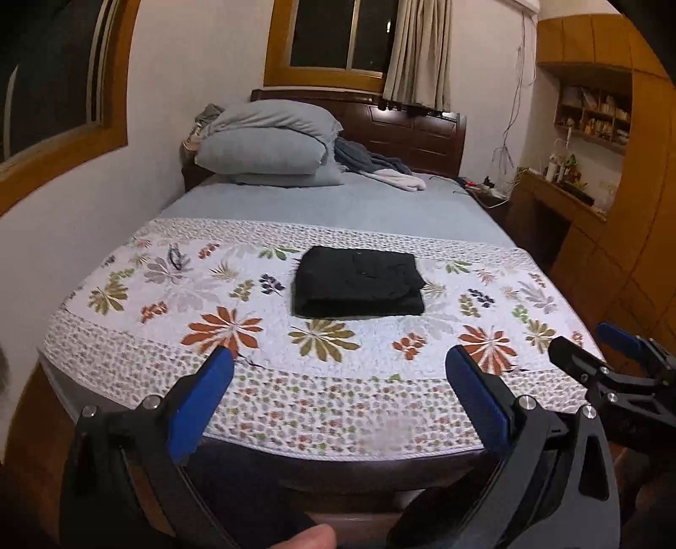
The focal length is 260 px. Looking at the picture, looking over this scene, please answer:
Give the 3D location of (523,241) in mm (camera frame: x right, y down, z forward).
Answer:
(1751, -337, 2008)

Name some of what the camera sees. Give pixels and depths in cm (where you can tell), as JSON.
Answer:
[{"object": "desk", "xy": [562, 199]}, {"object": "headboard", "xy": [423, 131], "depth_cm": 179.6}, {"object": "quilt", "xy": [237, 380]}]

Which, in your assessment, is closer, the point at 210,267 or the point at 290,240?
the point at 210,267

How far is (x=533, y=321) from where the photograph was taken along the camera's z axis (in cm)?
59.9

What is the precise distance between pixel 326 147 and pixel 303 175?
0.190 m

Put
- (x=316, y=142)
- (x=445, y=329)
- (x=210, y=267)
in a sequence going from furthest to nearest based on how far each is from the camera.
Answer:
(x=316, y=142) → (x=210, y=267) → (x=445, y=329)

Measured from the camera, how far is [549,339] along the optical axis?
21.03 inches

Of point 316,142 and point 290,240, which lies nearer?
point 290,240

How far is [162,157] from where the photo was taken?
1.415 m

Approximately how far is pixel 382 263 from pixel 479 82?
2167 mm

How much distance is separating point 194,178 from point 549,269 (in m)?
3.163

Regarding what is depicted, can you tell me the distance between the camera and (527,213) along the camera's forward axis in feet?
6.175

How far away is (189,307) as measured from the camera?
1.764 feet

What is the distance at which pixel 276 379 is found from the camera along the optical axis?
17.16 inches

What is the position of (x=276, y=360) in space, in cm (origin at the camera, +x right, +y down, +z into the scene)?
(-11.9, 16.0, 47.0)

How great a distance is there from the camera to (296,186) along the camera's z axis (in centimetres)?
131.6

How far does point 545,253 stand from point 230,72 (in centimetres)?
332.7

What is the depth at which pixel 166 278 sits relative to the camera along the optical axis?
23.97 inches
